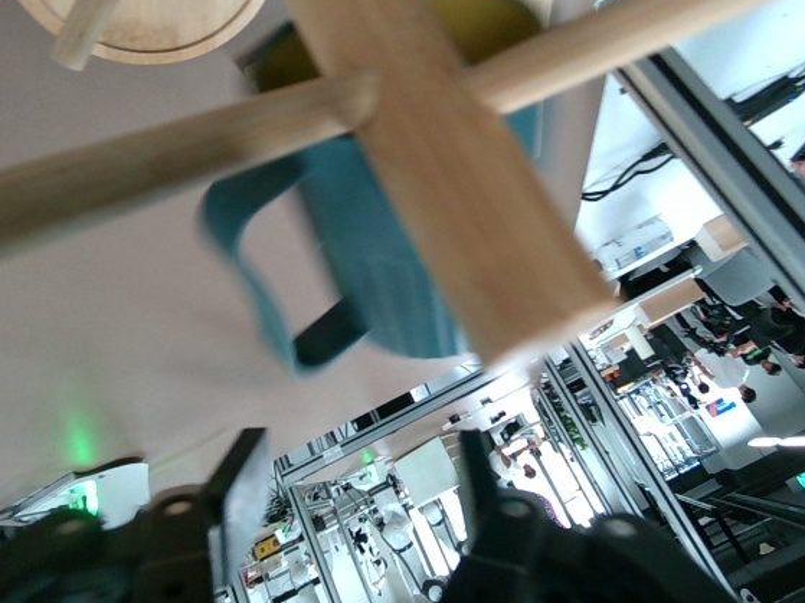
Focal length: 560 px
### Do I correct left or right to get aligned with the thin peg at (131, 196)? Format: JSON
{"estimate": "left"}

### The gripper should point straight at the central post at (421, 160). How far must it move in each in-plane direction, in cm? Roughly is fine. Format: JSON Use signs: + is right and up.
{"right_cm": 1, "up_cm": 9}

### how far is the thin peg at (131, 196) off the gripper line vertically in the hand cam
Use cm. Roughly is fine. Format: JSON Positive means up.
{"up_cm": 8}

